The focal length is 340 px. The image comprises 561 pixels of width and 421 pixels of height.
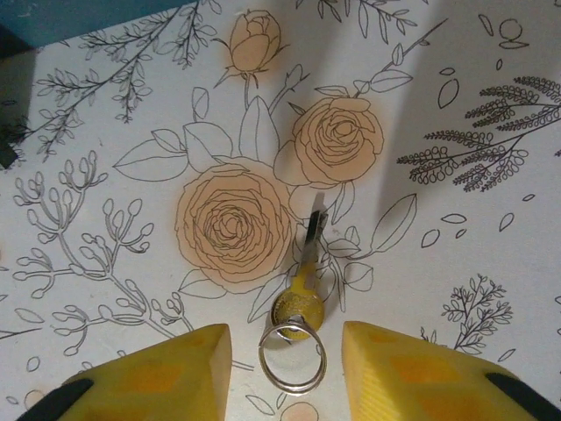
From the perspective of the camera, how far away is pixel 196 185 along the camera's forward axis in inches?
4.32

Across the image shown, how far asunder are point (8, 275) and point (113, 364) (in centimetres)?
8.2

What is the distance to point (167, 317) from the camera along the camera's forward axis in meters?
0.113

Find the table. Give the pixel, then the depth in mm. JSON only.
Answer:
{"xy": [456, 105], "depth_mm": 98}

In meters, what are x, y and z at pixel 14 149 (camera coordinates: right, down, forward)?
(-0.094, -0.021, 0.118)

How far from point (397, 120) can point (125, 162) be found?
0.087 meters

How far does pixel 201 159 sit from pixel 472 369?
0.294 ft

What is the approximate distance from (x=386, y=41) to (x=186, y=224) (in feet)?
0.272

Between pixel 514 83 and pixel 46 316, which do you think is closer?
pixel 514 83

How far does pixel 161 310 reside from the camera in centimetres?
11.3

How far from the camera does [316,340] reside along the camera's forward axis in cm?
9.8

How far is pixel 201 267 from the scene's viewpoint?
0.111 metres

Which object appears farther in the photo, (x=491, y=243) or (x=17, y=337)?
(x=17, y=337)

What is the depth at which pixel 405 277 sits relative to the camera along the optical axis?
0.102 metres

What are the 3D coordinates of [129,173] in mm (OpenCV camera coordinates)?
(-51, -12, 113)

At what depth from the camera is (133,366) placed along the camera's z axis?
6.9cm

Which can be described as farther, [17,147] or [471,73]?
[17,147]

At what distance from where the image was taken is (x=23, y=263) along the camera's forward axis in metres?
0.120
